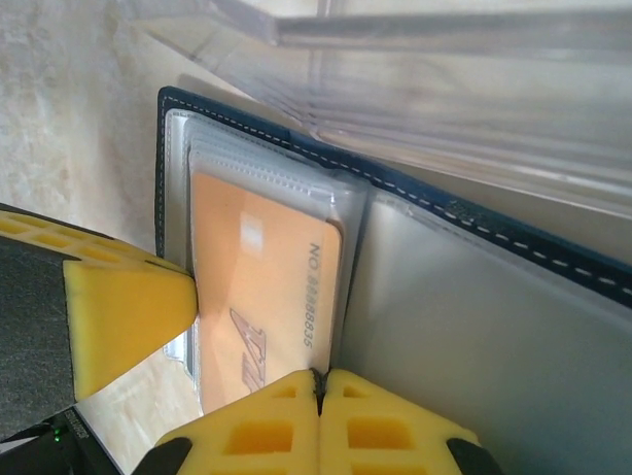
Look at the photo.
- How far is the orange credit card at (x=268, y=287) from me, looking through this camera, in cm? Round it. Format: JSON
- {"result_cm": 10}
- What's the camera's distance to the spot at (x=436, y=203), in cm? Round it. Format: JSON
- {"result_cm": 8}
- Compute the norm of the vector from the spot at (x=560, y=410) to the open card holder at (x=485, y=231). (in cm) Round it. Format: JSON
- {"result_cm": 3}
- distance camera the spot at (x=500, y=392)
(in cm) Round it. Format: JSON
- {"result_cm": 8}
